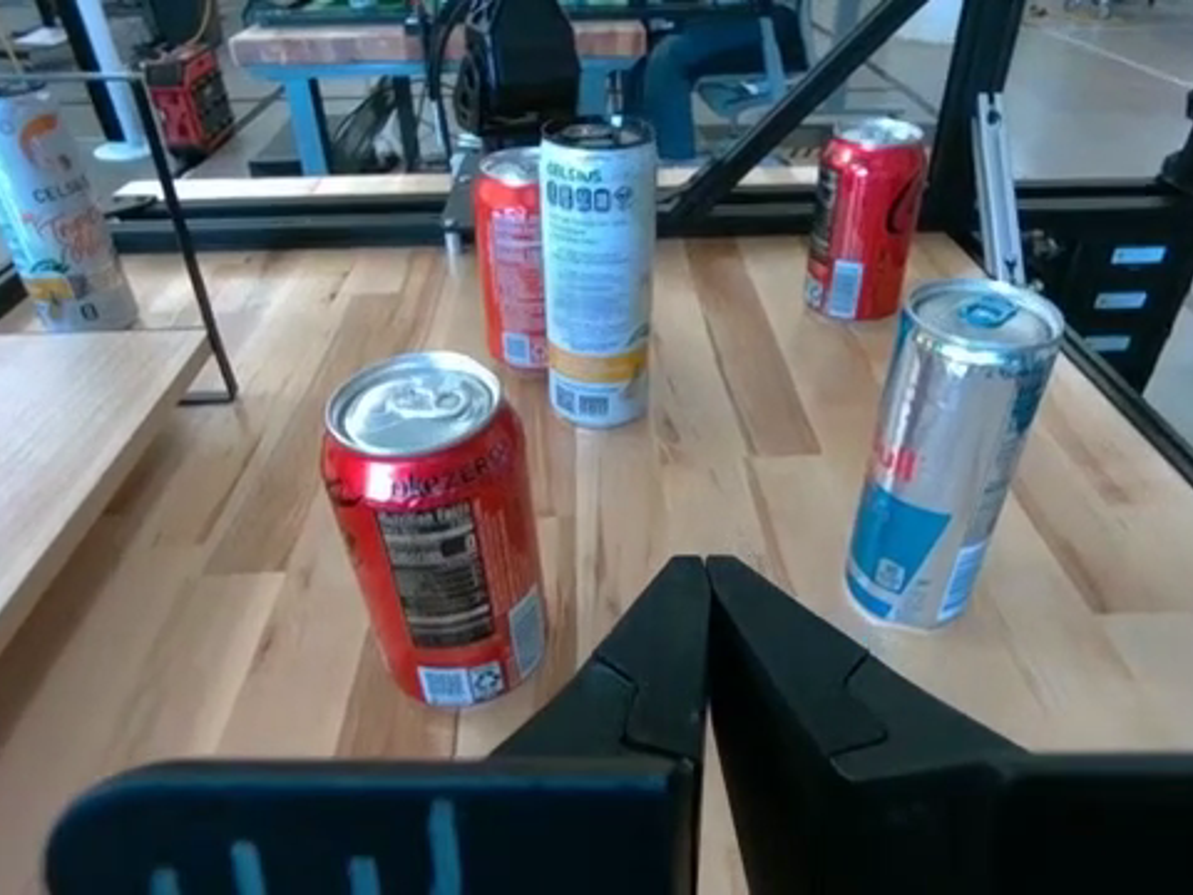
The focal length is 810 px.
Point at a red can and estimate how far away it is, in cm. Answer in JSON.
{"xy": [873, 157], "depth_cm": 48.7}
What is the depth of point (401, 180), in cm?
76.4
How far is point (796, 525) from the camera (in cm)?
39.1
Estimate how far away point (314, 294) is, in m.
0.600
